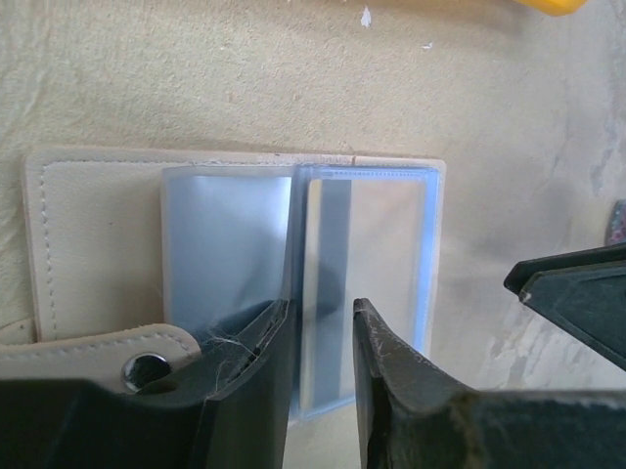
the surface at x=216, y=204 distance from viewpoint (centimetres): 12.8
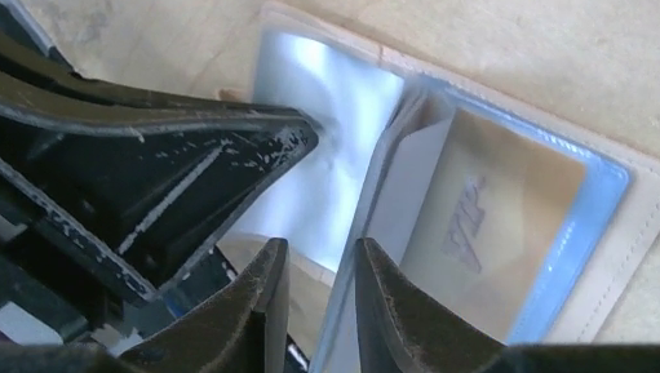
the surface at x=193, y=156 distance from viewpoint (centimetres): 18.7
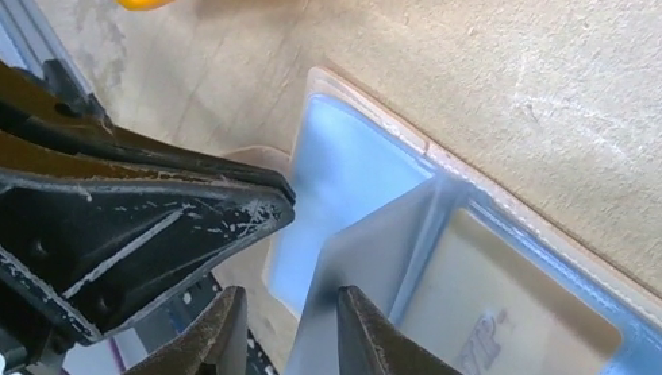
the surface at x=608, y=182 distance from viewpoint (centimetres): 14.3
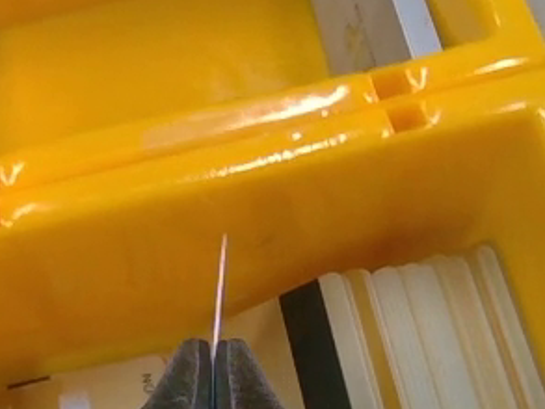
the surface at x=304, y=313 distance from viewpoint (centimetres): 20.3
